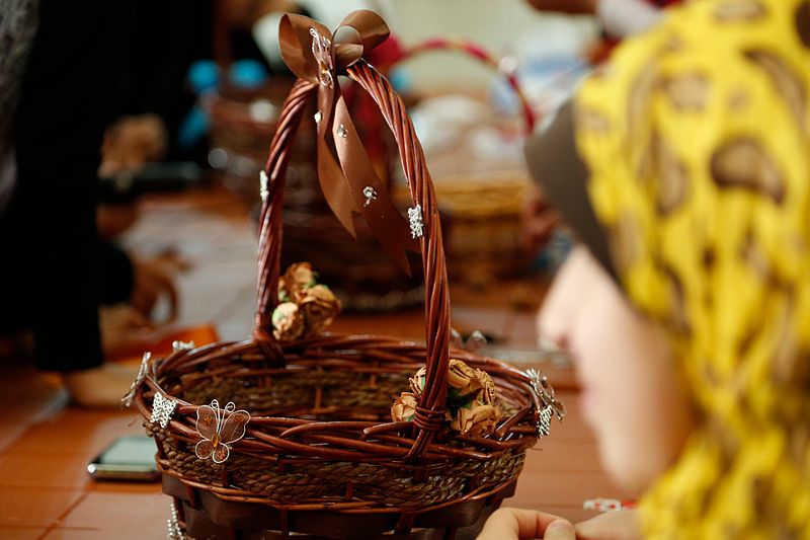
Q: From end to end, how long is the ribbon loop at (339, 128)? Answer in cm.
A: About 21 cm.
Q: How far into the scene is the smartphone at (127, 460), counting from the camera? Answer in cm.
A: Depth: 157 cm.
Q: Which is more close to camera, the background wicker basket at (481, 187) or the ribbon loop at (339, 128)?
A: The ribbon loop is nearer.
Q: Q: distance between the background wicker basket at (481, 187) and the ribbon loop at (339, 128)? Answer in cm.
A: It comes to 101 cm.
